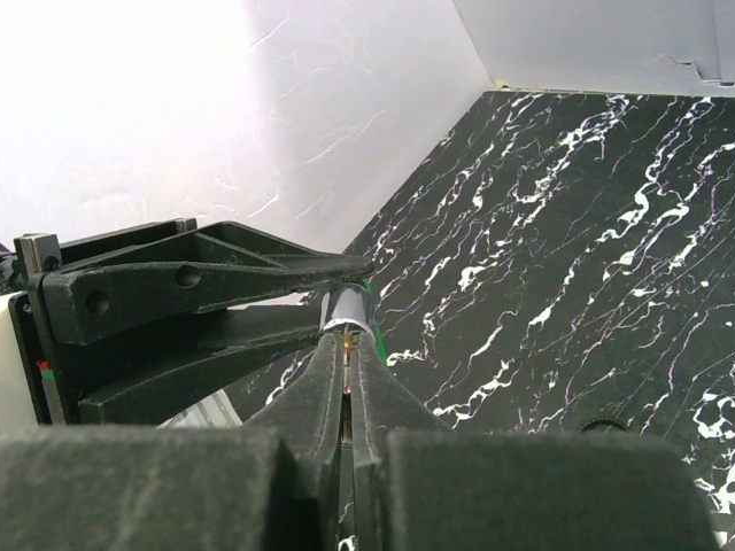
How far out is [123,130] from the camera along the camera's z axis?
653 mm

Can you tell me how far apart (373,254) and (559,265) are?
30.2 centimetres

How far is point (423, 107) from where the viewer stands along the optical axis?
2.910 ft

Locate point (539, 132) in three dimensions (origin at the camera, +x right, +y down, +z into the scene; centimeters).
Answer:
(25.8, -21.5, 75.8)

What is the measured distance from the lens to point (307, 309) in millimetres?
215

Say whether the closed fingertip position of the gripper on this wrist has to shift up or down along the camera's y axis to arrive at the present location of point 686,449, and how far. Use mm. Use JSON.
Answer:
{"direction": "down", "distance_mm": 123}

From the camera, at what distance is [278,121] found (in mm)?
759

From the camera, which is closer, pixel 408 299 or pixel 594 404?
pixel 594 404

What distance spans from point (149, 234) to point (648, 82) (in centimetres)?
71.2

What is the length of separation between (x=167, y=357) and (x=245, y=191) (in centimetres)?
61.1

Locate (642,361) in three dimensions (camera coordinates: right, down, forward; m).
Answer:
(0.257, 0.080, 0.469)

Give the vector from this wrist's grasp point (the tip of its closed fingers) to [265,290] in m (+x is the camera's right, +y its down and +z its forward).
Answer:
(-0.028, -0.013, 0.045)

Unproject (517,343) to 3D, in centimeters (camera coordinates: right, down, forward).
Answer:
(16.6, 7.6, 55.5)

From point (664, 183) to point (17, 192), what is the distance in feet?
2.573

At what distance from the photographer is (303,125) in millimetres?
783

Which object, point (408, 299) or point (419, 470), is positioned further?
point (408, 299)

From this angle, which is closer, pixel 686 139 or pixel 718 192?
pixel 718 192

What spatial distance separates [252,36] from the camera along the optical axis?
2.299 ft

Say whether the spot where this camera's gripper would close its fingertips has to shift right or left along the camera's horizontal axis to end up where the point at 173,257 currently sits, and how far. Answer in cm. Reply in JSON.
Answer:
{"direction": "left", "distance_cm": 6.8}

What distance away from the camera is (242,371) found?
0.648 ft

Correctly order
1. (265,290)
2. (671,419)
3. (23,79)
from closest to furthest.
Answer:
1. (265,290)
2. (671,419)
3. (23,79)

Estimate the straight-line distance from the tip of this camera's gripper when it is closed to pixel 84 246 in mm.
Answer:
105

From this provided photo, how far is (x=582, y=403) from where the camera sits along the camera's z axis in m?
0.475

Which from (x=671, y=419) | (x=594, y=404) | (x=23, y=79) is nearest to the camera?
(x=671, y=419)

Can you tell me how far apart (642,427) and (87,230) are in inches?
27.28

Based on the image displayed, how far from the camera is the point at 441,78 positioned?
34.88 inches

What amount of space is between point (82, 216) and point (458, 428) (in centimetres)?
55.6
